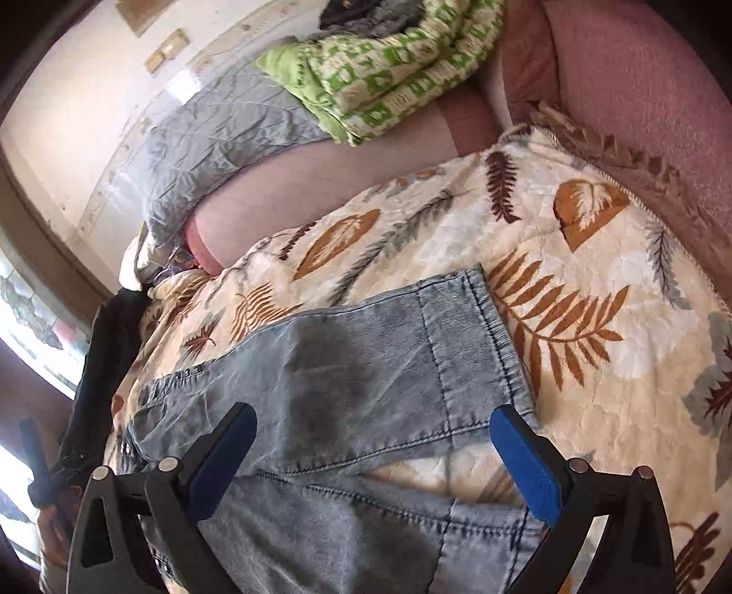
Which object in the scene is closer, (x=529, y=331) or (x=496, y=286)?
(x=529, y=331)

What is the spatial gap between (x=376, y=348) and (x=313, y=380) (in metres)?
0.067

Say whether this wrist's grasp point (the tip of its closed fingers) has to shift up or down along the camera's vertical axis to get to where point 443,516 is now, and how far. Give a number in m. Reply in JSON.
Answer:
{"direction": "down", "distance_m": 0.090}

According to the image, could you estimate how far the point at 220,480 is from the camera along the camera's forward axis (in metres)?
0.070

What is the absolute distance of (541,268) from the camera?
235 mm

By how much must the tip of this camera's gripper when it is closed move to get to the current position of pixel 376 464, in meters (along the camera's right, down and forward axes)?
(0.003, 0.070, 0.063)

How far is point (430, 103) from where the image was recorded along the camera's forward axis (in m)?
0.395

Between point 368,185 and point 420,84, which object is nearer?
point 420,84

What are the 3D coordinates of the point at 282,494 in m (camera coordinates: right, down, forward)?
(-0.080, 0.155, 0.211)

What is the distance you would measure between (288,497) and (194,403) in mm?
210

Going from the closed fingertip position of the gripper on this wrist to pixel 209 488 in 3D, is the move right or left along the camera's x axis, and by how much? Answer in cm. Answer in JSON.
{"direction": "left", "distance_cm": 4.9}

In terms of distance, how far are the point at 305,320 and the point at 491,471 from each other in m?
0.232

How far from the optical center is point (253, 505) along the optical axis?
0.700 feet

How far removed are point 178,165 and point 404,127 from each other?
52.0 cm

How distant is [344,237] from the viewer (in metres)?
0.432

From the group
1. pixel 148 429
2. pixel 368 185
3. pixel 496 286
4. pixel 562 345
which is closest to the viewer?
pixel 562 345

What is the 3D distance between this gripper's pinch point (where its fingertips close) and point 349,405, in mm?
111

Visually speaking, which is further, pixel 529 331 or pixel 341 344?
pixel 341 344

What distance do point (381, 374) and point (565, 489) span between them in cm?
19.7

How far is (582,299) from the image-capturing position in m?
0.199

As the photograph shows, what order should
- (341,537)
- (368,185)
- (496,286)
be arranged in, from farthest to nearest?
1. (368,185)
2. (496,286)
3. (341,537)

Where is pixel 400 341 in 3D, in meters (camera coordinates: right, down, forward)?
(0.027, 0.017, 0.257)

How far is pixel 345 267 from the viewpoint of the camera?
0.378 meters

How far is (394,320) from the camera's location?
27.3 cm

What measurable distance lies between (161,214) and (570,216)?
84.8 centimetres

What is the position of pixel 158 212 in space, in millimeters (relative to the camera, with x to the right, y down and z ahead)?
(-553, -289, 539)

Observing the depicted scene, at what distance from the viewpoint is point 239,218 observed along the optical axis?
1.873 feet
